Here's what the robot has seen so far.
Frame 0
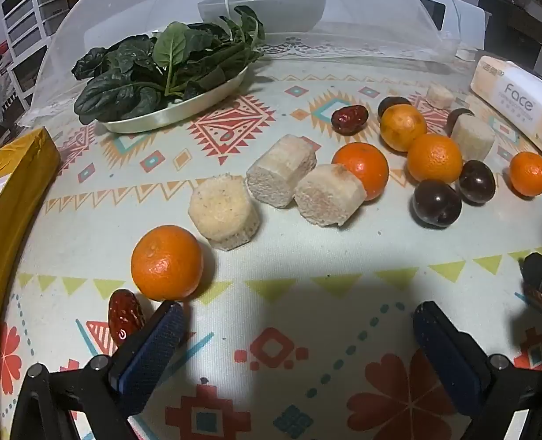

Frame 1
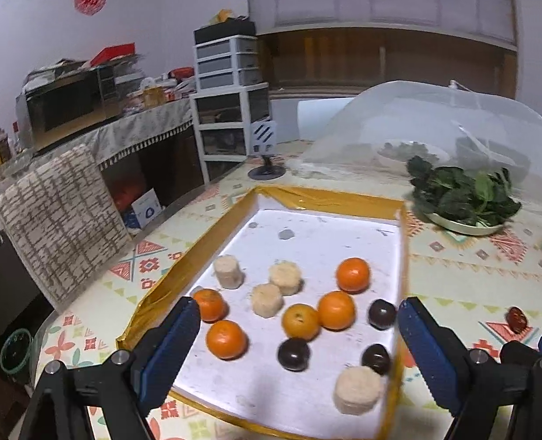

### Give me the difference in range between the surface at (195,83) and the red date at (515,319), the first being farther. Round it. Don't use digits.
one hundred thirty centimetres

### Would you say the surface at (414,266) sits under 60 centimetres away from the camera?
yep

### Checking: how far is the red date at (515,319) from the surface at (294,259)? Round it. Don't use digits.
twenty-seven centimetres

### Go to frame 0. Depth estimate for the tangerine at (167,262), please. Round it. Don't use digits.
ten centimetres

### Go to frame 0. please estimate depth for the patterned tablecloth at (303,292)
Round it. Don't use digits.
twelve centimetres

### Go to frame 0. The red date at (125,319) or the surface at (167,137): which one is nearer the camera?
the red date at (125,319)

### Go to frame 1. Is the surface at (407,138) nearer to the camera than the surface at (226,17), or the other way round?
the surface at (407,138)

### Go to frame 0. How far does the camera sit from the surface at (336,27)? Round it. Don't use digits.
twenty-seven centimetres

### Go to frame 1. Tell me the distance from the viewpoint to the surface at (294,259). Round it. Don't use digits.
thirty-three centimetres

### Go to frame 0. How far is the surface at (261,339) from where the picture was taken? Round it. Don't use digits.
eleven centimetres

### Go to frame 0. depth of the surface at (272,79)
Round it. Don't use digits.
twenty-six centimetres

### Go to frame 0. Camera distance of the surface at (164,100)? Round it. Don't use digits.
twenty-two centimetres

